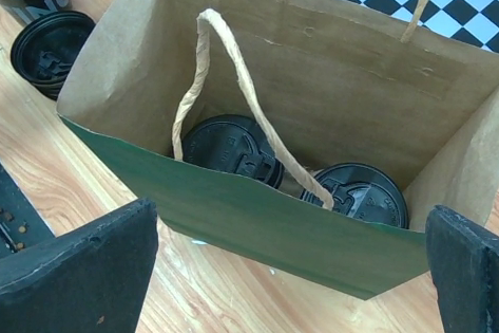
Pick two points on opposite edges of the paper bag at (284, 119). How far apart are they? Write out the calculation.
Physical size ≈ 22.2 cm
Endpoints: (84, 48), (495, 195)
Size in the image = √((495 − 84)² + (195 − 48)²) = 436 px
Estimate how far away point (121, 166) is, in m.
0.259
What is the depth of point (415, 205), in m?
0.376
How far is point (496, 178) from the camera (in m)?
0.222
